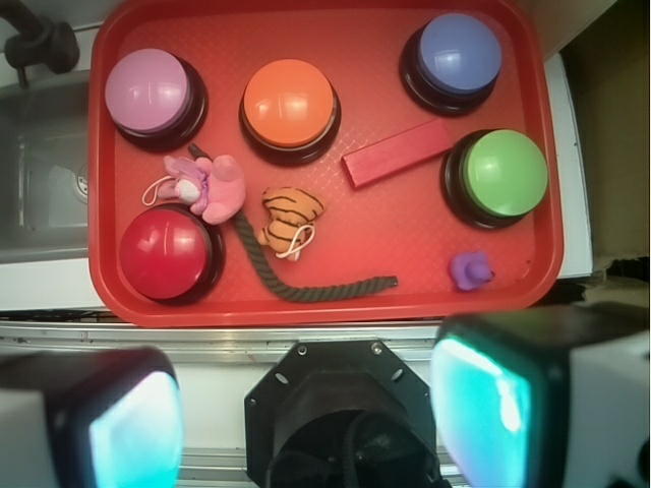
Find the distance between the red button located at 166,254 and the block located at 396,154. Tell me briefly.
Close to 20.5 cm.
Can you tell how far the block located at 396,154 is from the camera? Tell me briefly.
Depth: 28.5 cm.
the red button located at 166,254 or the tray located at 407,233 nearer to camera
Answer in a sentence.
The red button is the nearer one.
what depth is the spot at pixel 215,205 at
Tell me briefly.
25.6 cm, roughly.
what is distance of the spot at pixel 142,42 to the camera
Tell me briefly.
29.6 cm or so.
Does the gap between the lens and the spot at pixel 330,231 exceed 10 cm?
yes
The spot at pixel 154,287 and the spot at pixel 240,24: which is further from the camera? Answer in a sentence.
That would be the spot at pixel 240,24.
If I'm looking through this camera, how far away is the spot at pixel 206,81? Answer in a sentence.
I'd estimate 29.5 cm.
